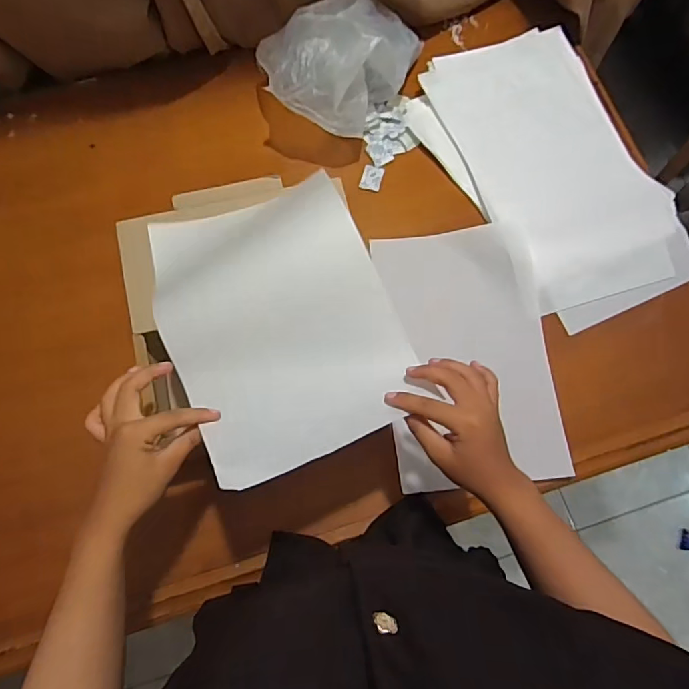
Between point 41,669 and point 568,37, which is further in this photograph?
point 568,37

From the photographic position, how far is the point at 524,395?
628 mm

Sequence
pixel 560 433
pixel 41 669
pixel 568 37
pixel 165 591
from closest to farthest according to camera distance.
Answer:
pixel 41 669 < pixel 165 591 < pixel 560 433 < pixel 568 37

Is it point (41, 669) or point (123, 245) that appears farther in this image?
point (123, 245)

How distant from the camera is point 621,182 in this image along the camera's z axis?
2.277ft

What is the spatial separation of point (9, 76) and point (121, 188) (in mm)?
246

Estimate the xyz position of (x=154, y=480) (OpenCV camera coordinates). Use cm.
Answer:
(-15.9, 11.4, 40.2)

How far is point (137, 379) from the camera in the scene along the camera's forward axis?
430 mm

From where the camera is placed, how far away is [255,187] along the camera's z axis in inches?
22.54

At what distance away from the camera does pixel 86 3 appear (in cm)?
67.2

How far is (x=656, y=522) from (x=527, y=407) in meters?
0.92

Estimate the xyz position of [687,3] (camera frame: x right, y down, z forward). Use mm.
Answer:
(942, -935, 1380)

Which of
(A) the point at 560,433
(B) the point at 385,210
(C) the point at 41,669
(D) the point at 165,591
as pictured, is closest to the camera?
(C) the point at 41,669

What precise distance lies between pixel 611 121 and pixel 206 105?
1.968 feet

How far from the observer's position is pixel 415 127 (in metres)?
0.73

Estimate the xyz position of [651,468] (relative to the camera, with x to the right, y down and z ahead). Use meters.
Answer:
(0.819, 0.332, 1.281)

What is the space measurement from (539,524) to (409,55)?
2.138 feet

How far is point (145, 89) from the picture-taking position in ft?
2.50

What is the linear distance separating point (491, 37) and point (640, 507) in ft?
3.79

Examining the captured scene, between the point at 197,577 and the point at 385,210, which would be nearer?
the point at 197,577

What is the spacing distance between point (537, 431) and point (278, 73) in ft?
1.88

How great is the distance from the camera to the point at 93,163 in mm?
710

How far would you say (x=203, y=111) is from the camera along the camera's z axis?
2.453 feet
